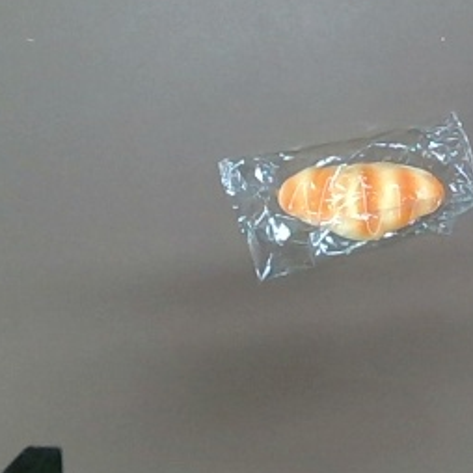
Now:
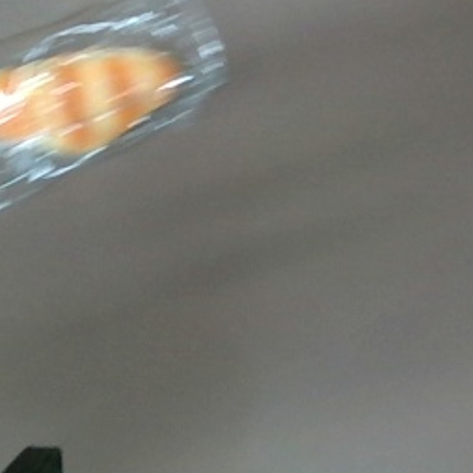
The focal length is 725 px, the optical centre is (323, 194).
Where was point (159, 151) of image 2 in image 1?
[418, 249]
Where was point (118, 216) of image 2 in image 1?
[374, 296]
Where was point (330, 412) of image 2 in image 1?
out of view
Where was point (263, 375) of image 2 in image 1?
[459, 464]
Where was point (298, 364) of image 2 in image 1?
out of view
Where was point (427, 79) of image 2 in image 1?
out of view
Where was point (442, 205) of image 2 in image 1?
out of view
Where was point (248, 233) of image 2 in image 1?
out of view
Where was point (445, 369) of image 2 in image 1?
out of view
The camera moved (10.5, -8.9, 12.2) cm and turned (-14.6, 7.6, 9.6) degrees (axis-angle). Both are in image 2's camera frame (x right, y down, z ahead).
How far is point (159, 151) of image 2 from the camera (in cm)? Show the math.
Same point in image 1: (418, 249)
Lens distortion: small
With the camera's turn undone = (418, 249) rotated by (14.6, -7.6, -9.6) degrees = (314, 55)
Disparity in x = 314 - 159 = 155 px
Pixels from centre = 314 - 323 = -9 px
Depth = (focal length * move right - pixels from centre * move ahead) / disparity = (725 * 10.5 - (-9) * 12.2) / 155 = (7612.5 - (-109.8)) / 155 = 7722.3 / 155 = 49.8 cm
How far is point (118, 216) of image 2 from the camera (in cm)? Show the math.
Same point in image 1: (374, 296)
Lens distortion: small
With the camera's turn undone = (374, 296) rotated by (14.6, -7.6, -9.6) degrees = (278, 109)
Disparity in x = 278 - 118 = 160 px
Pixels from centre = 278 - 323 = -45 px
Depth = (focal length * move right - pixels from centre * move ahead) / disparity = (725 * 10.5 - (-45) * 12.2) / 160 = (7612.5 - (-549)) / 160 = 8161.5 / 160 = 51.0 cm
